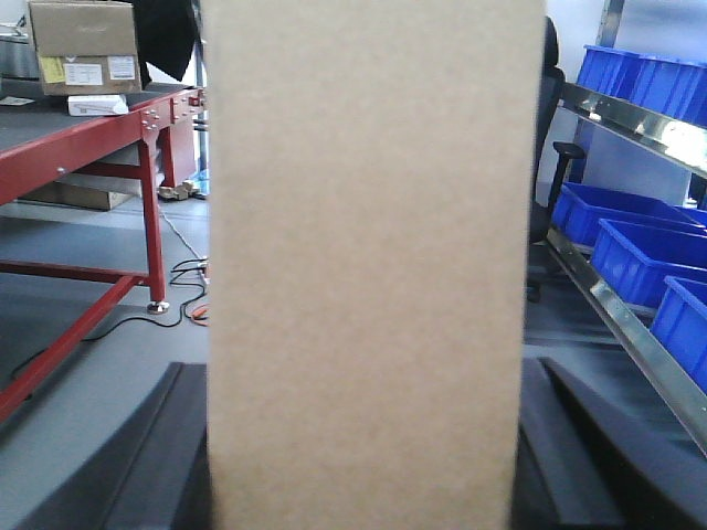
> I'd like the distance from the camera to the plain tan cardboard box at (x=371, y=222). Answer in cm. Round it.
Maybe 8 cm.
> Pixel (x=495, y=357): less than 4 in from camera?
Yes.
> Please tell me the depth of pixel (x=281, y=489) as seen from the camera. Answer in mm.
The depth is 80 mm.
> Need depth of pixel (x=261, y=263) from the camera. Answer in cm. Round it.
Around 8 cm.
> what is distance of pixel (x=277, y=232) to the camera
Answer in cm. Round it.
The depth is 8 cm.
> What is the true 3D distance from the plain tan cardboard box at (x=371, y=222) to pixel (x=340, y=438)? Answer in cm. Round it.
They're about 3 cm apart.
